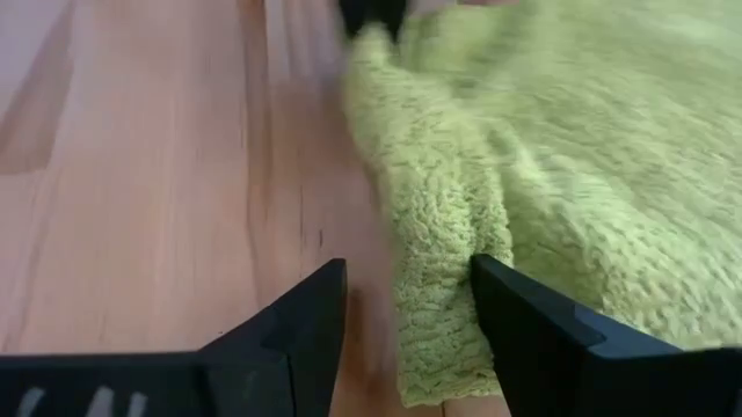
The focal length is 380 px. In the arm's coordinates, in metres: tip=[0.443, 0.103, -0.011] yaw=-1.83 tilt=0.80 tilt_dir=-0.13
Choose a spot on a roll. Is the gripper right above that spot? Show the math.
Roll: at (446, 278)
Spot straight below the gripper: (413, 273)
Gap right in the image ~ 0.009 m
Gap up in the image ~ -0.004 m
Image right, in the arm's axes = (cos(yaw), sin(yaw)) = (cos(-1.83), sin(-1.83)) = (-0.256, -0.967)
Image up, in the arm's axes = (-sin(yaw), cos(yaw)) = (0.967, -0.256)
Move = gap right * image right + gap up * image up = 0.009 * (-0.256, -0.967) + (-0.004) * (0.967, -0.256) = (-0.006, -0.008) m
Goal = tip + move = (0.443, 0.103) + (-0.006, -0.008) = (0.437, 0.095) m
Length of the move = sqrt((-0.006)**2 + (-0.008)**2) = 0.010 m
Lined up (within 0.02 m)? 0.010 < 0.02, so yes
